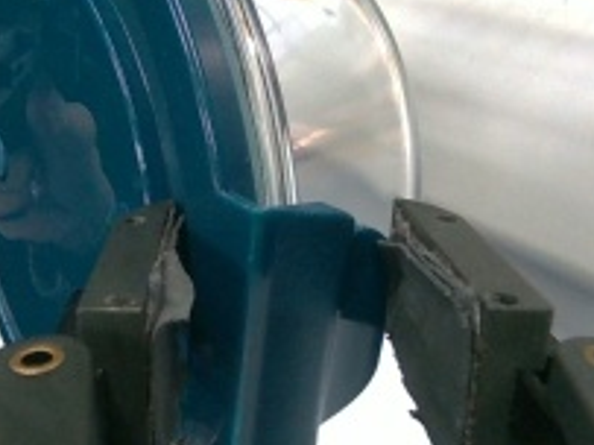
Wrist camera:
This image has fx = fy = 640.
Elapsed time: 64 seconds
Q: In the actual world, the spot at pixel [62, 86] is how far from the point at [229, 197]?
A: approx. 7.3 cm
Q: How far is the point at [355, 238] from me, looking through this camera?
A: approx. 9.6 cm
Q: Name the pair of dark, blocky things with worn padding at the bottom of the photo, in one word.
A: Gripper
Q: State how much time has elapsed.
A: 64 seconds
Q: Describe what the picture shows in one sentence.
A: A close-up view shows two dark gripper fingers on either side of a glossy teal plastic piece, with clear curved plastic and a pale surface behind it.
